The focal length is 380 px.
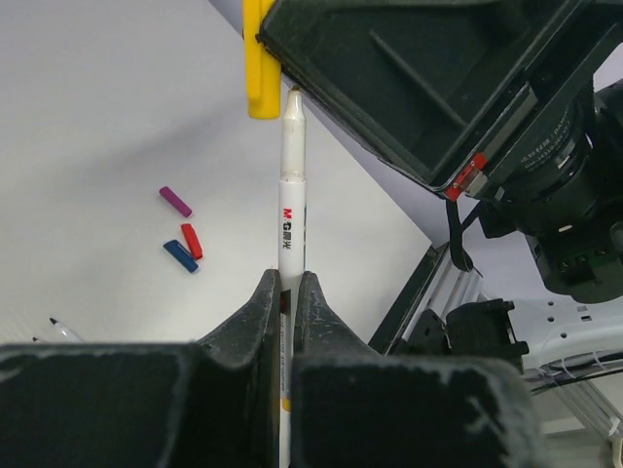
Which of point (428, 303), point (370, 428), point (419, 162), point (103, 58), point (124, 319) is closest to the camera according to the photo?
point (370, 428)

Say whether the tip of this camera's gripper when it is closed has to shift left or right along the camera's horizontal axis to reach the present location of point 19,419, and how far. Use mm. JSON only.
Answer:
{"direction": "left", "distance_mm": 25}

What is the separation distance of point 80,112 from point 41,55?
90mm

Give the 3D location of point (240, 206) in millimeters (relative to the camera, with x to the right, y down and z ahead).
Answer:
(-89, -39, 489)

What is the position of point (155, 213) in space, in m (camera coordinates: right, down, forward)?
(-0.170, -0.026, 0.416)

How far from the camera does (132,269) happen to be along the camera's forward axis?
0.371 meters

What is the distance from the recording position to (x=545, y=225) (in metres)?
0.217

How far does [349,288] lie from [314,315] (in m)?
0.428

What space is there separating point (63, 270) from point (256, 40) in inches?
12.42

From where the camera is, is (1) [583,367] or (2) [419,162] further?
(1) [583,367]

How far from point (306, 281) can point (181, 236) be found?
12.69 inches

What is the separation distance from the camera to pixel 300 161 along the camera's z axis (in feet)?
0.423

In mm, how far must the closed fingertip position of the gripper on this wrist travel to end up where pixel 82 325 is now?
267

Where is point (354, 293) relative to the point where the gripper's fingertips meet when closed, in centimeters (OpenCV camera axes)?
(5.9, 6.0, 37.3)

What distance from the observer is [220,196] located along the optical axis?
0.479 meters

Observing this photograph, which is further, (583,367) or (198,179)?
(583,367)

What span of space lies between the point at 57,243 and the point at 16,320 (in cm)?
7.6

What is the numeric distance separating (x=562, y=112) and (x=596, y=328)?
0.295 m

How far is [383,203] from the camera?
67.6cm

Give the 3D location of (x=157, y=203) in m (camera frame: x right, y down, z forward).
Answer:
(-0.171, -0.037, 0.424)

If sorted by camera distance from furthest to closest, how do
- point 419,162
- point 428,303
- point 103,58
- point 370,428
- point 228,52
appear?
point 228,52 > point 428,303 > point 103,58 > point 419,162 > point 370,428

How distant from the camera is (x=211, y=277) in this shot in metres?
0.414

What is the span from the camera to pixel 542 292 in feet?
2.245

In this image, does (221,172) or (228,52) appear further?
(228,52)

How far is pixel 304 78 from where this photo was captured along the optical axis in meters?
0.118

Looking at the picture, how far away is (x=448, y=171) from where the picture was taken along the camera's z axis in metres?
0.143

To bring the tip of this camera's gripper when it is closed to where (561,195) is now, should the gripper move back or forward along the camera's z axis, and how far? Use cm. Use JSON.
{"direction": "forward", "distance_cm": 4.3}
